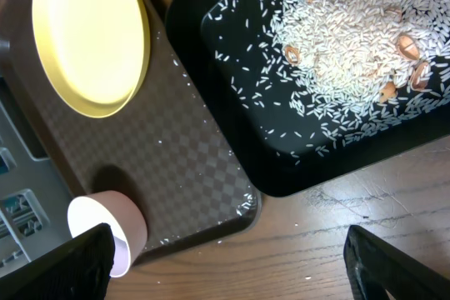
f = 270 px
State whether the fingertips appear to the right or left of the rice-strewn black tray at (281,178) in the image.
left
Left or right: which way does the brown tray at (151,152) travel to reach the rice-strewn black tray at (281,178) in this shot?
right
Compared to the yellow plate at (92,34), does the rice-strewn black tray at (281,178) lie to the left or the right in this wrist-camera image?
right
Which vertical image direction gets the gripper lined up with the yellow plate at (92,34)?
up
